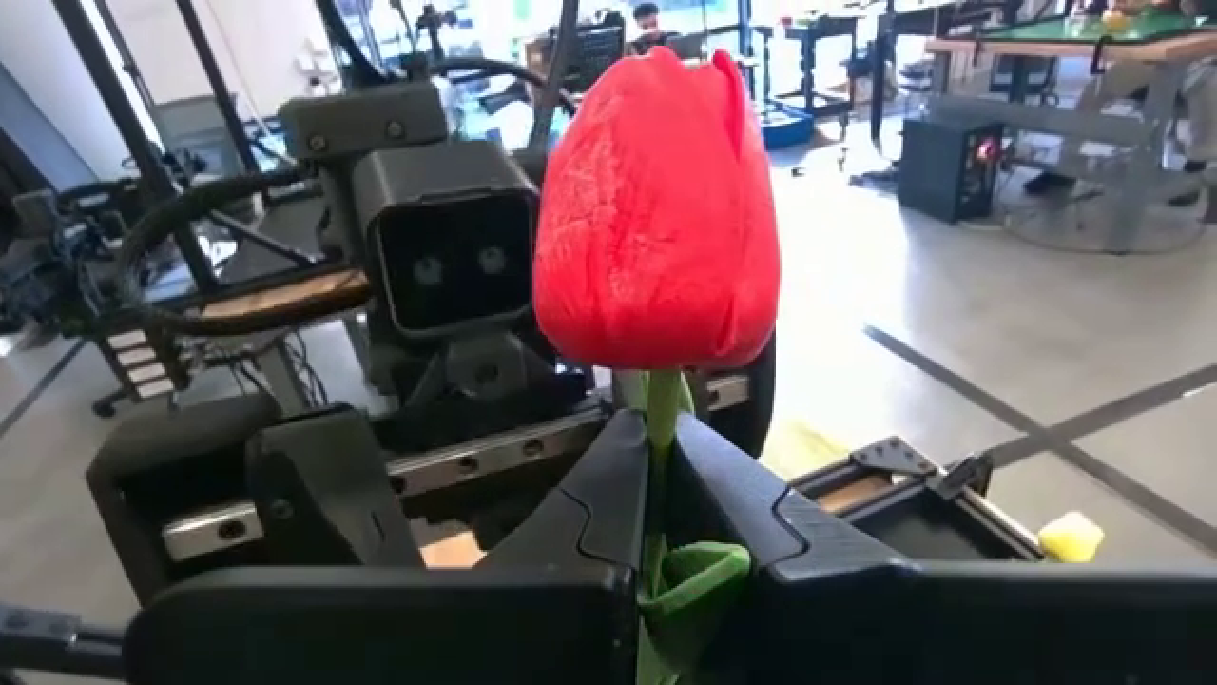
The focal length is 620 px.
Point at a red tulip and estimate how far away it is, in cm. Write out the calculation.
Location: (656, 231)
Opposite edges: (542, 208), (772, 208)
Size in the image = 772 - 542 = 230 px
True size: about 3.3 cm
Distance from the camera = focal length * true size / size in the image = 620 * 3.3 / 230 = 8.9 cm
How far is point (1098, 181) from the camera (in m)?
2.843
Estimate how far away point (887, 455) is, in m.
0.639
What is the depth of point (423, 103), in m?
0.206
